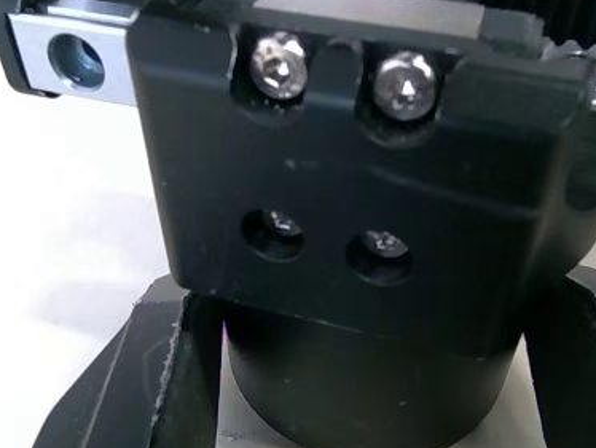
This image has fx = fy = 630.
How far is pixel (169, 383) located from pixel (563, 437)? I need it in millimeters. Answer in a sentence.
Answer: The real-world distance between pixel (169, 383) and pixel (563, 437) is approximately 47 millimeters.
Distance from camera to pixel (352, 169): does it exceed 100 millimeters? (Y/N)
Answer: N
From this vantage point, how far off is pixel (225, 216)? I need it in millimeters. Answer in a sentence.
Answer: Seen from the camera, pixel (225, 216) lies at a depth of 68 millimeters.
How far off is pixel (496, 136) from whoever took this picture? I need it in millimeters. Answer in a sentence.
Answer: From the viewpoint of this photo, pixel (496, 136) is 56 millimeters away.
Please determine how far apart pixel (496, 136) and pixel (352, 169) are. I need it in millimeters. Answer in a sentence.
Answer: A string stretched from pixel (496, 136) to pixel (352, 169) would measure 14 millimeters.
Give the depth of pixel (169, 383) relative to the camera. I need it in millimeters. Tell me briefly.
Answer: The depth of pixel (169, 383) is 64 millimeters.
Where along the depth axis is pixel (563, 437), counting from the camera? I need it in millimeters. Tell me briefly.
Answer: The range from the camera to pixel (563, 437) is 75 millimeters.
For this image, determine the depth of pixel (477, 254). I need it in millimeters. Tell me briefly.
Answer: Judging by eye, pixel (477, 254) is 62 millimeters from the camera.
